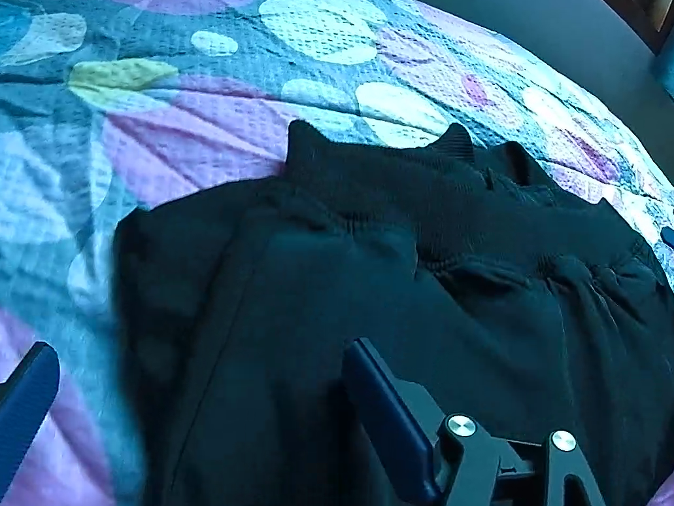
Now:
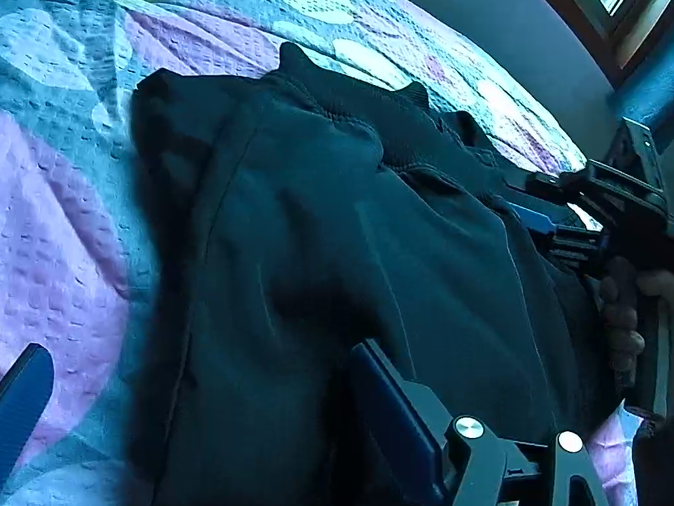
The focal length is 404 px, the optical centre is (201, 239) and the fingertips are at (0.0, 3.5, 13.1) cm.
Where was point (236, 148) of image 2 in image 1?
[227, 311]
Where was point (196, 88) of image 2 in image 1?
[181, 228]
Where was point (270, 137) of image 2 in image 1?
[270, 289]
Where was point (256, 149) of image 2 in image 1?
[251, 313]
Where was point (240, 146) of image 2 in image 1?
[231, 309]
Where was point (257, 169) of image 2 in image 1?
[252, 342]
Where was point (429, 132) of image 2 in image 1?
[474, 202]
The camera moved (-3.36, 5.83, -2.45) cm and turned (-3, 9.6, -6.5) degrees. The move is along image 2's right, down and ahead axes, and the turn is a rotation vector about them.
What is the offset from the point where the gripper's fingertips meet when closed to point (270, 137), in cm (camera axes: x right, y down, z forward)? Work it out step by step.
Same point in image 1: (270, 289)
Lens distortion: small
With the camera's turn undone = (270, 289) rotated by (3, -9.6, 6.5) degrees = (197, 271)
Disparity in y = 271 - 137 = 134 px
Pixels from centre = 271 - 239 = 32 px
Depth = (focal length * move down - pixels from centre * move ahead) / disparity = (404 * 5.83 - 32 * (-2.45)) / 134 = (2355.32 - (-78.4)) / 134 = 2433.72 / 134 = 18.2 cm
Right of the camera ~ 3.3 cm
Down from the camera ~ -4.7 cm
Offset = (right, down, depth) - fingertips = (3.3, -4.7, 18.2) - (0.0, 3.5, 13.1) = (3.3, -8.2, 5.1) cm
Would closing now pinch that exact spot? no
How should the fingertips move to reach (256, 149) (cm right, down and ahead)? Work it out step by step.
Same point in image 1: (251, 313)
Lens distortion: small
With the camera's turn undone = (251, 313) rotated by (3, -9.6, 6.5) degrees = (176, 292)
Disparity in y = 292 - 149 = 143 px
Pixels from centre = 292 - 239 = 53 px
Depth = (focal length * move down - pixels from centre * move ahead) / disparity = (404 * 5.83 - 53 * (-2.45)) / 143 = (2355.32 - (-129.85)) / 143 = 2485.17 / 143 = 17.4 cm
Right of the camera = (x - centre x) * depth / focal length = (256 - 201) * 17.4 / 404 = 2.4 cm
Down from the camera = (y - centre y) * depth / focal length = (149 - 239) * 17.4 / 404 = -3.9 cm
Offset = (right, down, depth) - fingertips = (2.4, -3.9, 17.4) - (0.0, 3.5, 13.1) = (2.4, -7.4, 4.3) cm
Would closing now pinch that exact spot? no
